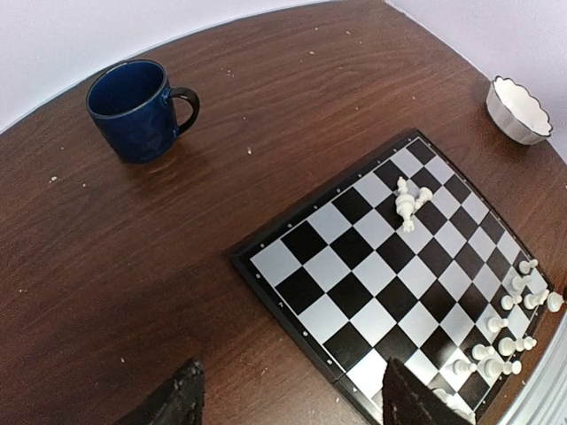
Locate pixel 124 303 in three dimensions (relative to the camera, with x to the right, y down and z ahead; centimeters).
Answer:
(-15.7, 7.7, 24.3)

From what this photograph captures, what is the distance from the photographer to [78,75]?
0.37 meters

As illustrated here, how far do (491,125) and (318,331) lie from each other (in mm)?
434

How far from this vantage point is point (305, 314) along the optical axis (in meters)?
0.24

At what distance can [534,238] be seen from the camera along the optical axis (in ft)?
1.05

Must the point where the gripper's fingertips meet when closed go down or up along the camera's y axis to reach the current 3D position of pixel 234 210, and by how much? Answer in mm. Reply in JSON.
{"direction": "up", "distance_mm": 63}

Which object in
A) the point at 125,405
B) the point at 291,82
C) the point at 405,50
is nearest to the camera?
the point at 125,405

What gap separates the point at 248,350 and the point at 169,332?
7.2cm

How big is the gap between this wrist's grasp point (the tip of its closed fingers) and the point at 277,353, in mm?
160

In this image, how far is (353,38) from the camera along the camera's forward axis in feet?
1.50

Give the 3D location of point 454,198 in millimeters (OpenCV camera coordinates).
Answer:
(187, -25, 309)

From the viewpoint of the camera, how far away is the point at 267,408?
0.22 m

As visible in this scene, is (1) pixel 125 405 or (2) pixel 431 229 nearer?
(1) pixel 125 405

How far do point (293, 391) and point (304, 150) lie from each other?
9.88 inches

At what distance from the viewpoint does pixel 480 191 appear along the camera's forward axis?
0.32 meters

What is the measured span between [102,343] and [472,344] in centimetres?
35.4

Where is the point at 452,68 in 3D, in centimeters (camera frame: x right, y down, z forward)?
(30.6, -29.0, 46.3)

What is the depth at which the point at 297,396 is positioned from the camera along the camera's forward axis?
0.741 ft

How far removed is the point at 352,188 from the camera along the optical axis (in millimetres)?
299

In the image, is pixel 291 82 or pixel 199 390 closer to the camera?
pixel 199 390

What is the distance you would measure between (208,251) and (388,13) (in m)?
0.63

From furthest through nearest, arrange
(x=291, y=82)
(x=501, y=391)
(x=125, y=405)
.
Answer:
(x=291, y=82)
(x=501, y=391)
(x=125, y=405)

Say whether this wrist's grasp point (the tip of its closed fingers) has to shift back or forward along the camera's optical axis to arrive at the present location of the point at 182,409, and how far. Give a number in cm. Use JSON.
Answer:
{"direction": "back", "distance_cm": 2.1}

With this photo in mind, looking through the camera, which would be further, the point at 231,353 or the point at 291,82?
the point at 291,82

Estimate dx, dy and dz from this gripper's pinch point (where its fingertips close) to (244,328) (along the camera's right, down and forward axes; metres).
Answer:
(-0.042, 0.041, 0.154)

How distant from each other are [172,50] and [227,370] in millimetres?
458

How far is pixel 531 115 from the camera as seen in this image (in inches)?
16.04
